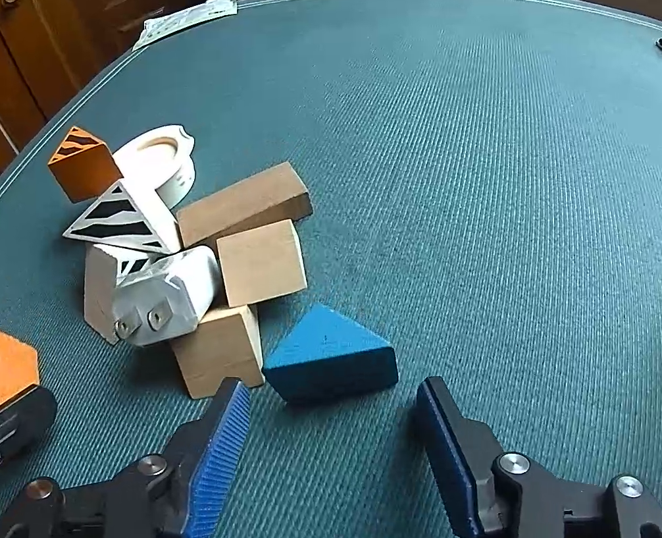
**Question:** distance camera the spot at (620, 401)
Answer in cm.
**Answer:** 10.7

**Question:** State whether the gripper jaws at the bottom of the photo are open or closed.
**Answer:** They are open.

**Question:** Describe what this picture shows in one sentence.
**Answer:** A gripper's two dark jaws reach toward a blue triangular block beside a pile of wooden blocks, a white plug and other small items on a dark green textured surface.

**Question:** How far is the point at (464, 145) from where the picture was taken, in cm?
**Answer:** 19.4

**Question:** How much distance separates the camera from the spot at (231, 391), in cm?
**Answer:** 10.9

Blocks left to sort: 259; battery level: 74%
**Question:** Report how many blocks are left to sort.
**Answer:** There are 259 blocks left to sort.

**Question:** How far into the scene is the point at (190, 16), counting from the camera, in cm?
**Answer:** 43.8

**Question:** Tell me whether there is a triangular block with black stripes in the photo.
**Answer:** Yes, there is.

